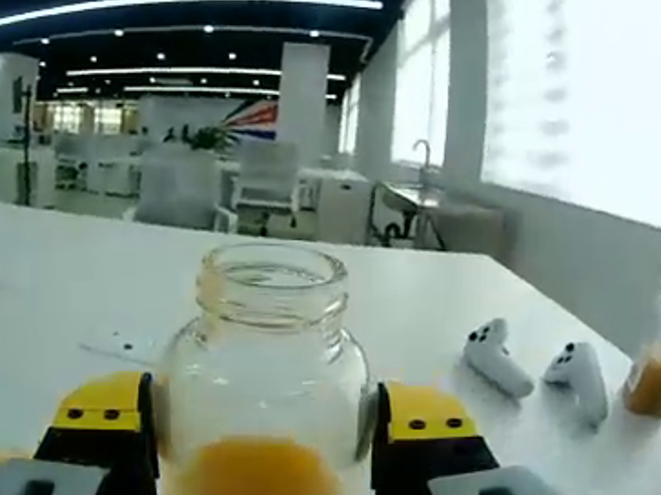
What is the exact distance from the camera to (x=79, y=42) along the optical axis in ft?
13.07

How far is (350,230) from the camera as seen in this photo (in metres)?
2.91

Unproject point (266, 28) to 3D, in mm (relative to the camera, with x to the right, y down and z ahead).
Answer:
(-772, -2849, 4405)

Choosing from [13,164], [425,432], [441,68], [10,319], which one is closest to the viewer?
[425,432]

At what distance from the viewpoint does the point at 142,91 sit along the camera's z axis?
173.64 inches

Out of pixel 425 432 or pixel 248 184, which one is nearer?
pixel 425 432

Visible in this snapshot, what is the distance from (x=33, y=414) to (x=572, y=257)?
1.39 m

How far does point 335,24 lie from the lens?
14.594 feet

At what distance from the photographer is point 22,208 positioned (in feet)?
3.00

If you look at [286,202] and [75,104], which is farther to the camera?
[75,104]

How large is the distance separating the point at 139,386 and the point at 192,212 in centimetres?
253.1

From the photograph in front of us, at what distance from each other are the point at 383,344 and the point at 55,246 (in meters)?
0.67

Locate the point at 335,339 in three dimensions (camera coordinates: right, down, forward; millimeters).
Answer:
(2, 23, 96)

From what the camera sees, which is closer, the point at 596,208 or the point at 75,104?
the point at 596,208

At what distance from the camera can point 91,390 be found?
0.08 meters

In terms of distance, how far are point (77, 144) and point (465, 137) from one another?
13.455 feet

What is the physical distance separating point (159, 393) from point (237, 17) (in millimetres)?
5162

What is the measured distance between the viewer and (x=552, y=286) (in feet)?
4.01

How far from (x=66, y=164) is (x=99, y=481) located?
4.95 m

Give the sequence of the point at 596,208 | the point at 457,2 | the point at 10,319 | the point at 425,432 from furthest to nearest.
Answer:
1. the point at 457,2
2. the point at 596,208
3. the point at 10,319
4. the point at 425,432

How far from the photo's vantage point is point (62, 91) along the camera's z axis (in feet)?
13.51

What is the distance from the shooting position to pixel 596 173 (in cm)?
103.0

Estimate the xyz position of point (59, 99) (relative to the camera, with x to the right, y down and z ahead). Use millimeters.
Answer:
(-3754, -1994, 4116)
